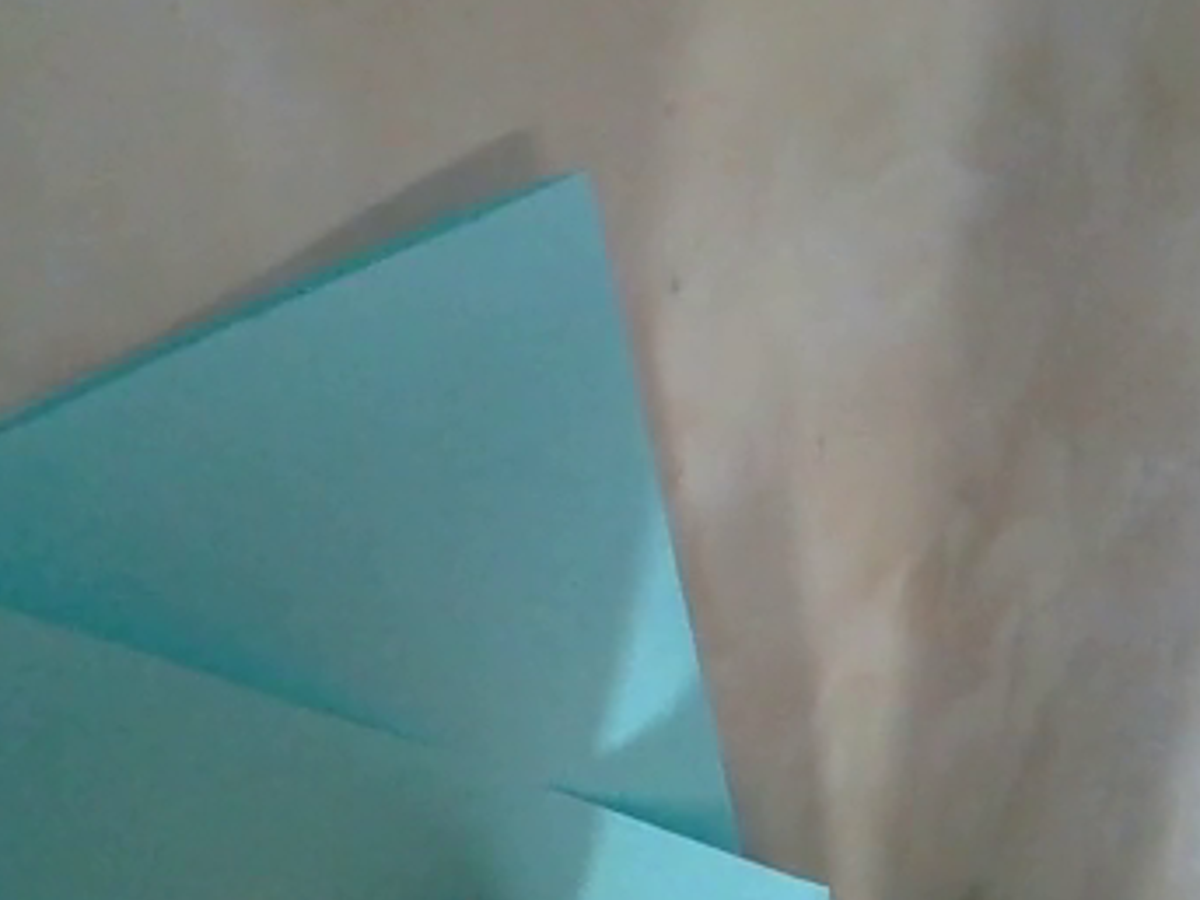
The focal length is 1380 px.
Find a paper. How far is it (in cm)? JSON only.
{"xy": [376, 502], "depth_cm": 8.4}
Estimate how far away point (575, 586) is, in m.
0.097
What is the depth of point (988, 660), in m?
0.144
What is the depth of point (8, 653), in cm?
6.8
